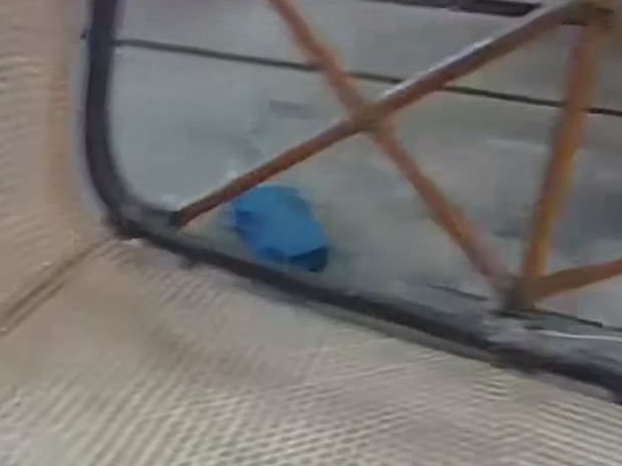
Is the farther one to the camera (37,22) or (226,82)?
(226,82)

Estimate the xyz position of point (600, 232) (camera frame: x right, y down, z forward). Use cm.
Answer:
(53.5, -0.1, 137.7)

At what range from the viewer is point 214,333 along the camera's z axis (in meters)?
0.769

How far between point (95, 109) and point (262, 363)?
36.6 centimetres

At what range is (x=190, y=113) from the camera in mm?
1202

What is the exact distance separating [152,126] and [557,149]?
642mm

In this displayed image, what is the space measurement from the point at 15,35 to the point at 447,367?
56.0 centimetres

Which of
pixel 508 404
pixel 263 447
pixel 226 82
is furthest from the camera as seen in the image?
pixel 226 82

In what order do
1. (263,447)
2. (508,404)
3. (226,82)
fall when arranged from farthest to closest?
(226,82) → (508,404) → (263,447)

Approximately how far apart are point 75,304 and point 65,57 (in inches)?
10.75

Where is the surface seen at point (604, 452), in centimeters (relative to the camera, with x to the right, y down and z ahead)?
(27.3, 20.5, 69.6)

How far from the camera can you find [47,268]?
2.519ft

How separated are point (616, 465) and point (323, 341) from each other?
297mm

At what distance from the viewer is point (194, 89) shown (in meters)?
1.189

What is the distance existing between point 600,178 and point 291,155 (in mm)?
650

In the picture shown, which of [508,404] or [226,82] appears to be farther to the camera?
[226,82]

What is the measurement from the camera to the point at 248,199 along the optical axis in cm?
121.0

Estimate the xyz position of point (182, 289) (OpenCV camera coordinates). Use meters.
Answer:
(-0.145, 0.064, 0.810)

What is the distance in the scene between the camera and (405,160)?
0.984m

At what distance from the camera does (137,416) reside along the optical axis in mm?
637

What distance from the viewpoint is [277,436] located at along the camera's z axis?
0.649 m

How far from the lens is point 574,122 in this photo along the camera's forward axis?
0.923 meters

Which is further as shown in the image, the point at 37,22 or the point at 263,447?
the point at 37,22
